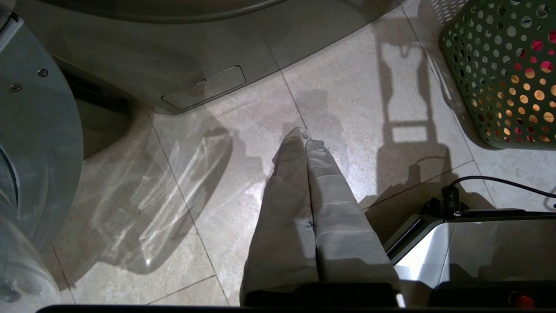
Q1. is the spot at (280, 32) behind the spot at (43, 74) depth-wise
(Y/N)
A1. Y

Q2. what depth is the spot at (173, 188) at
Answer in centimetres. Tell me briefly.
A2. 69.2 cm, roughly.

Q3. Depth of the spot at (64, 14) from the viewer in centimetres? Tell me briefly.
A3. Its depth is about 28.4 cm.

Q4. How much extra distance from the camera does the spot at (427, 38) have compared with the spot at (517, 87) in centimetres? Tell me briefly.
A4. Estimated 19.3 cm.

